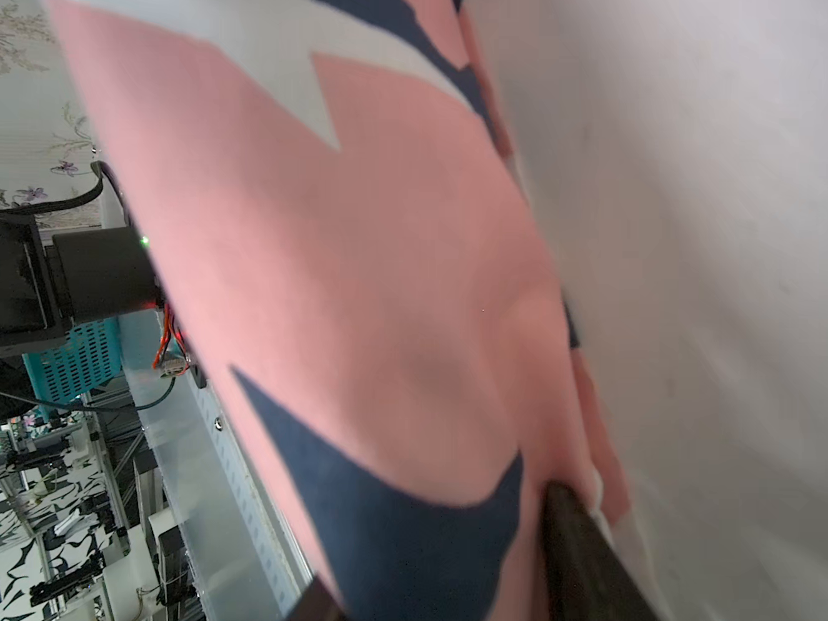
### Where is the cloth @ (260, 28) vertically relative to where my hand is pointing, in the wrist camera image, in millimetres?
up 90

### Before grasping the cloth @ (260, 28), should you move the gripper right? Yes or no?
No

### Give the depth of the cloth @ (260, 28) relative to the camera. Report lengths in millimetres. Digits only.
53

